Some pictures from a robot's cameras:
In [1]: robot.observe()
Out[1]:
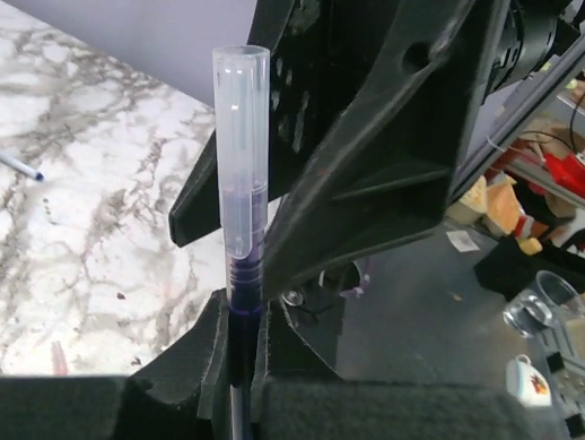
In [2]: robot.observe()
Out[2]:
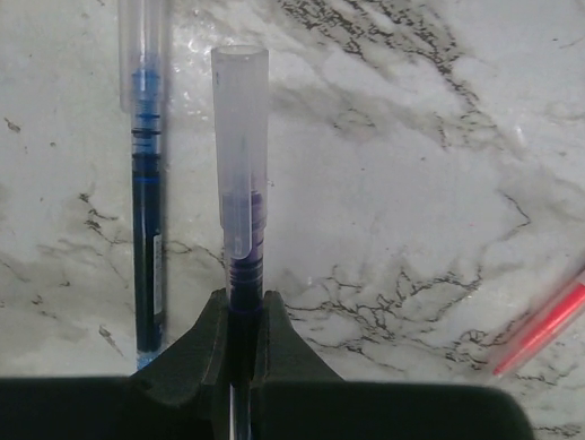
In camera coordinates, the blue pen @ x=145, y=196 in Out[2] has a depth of 15 cm.
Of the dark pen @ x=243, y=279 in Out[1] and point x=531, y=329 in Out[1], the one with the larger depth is point x=531, y=329 in Out[1].
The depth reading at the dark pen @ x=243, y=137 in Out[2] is 15 cm.
